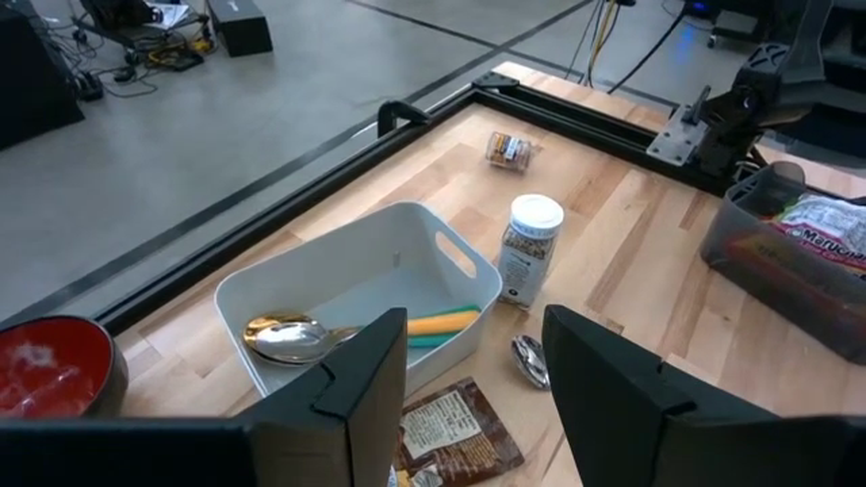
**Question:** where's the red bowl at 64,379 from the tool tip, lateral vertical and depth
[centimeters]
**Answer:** 29 cm to the left, 15 cm down, 17 cm forward.

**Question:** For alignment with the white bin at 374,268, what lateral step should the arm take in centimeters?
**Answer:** 7 cm to the left.

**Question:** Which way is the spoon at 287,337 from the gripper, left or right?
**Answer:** Left.

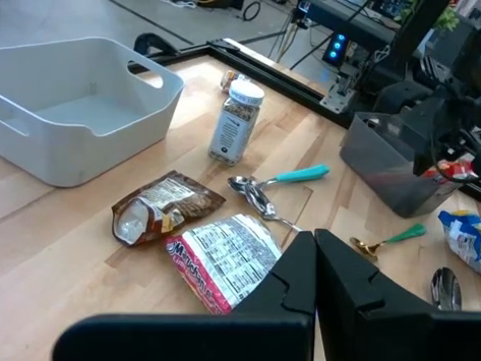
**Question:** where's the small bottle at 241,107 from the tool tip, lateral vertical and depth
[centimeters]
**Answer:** 6 cm to the left, 1 cm up, 32 cm forward.

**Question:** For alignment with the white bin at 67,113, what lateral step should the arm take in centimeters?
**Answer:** 28 cm to the left.

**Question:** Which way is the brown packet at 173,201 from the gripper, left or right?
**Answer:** Left.

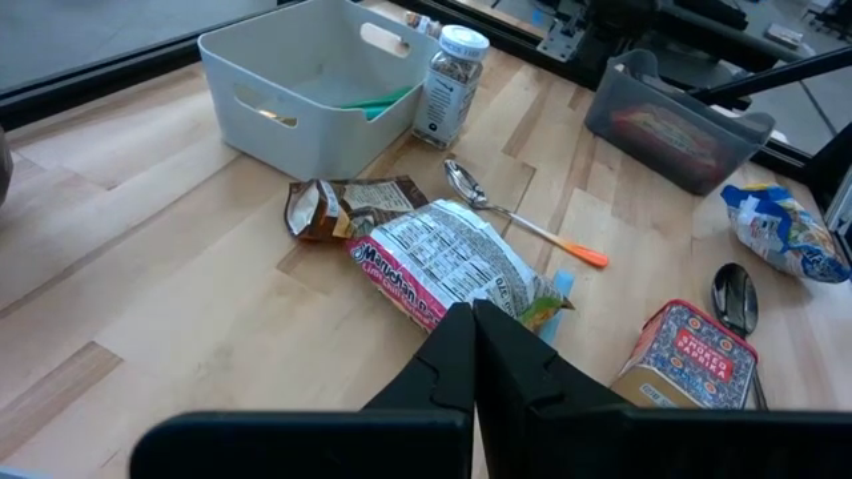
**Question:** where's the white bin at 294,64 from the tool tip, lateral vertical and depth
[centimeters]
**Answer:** 15 cm to the left, 8 cm up, 37 cm forward.

